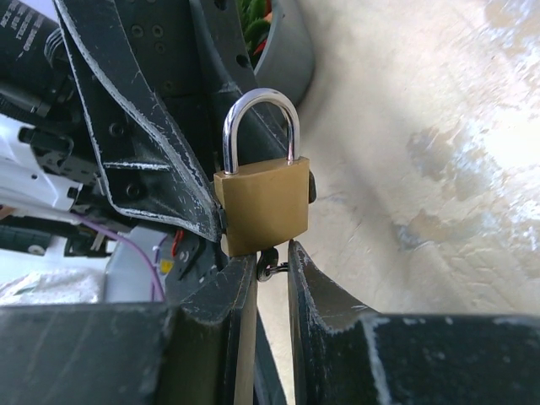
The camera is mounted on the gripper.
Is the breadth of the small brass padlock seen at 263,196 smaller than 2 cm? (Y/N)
N.
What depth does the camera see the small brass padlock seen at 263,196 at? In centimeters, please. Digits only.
11.8
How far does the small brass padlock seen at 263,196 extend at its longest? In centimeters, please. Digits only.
5.6
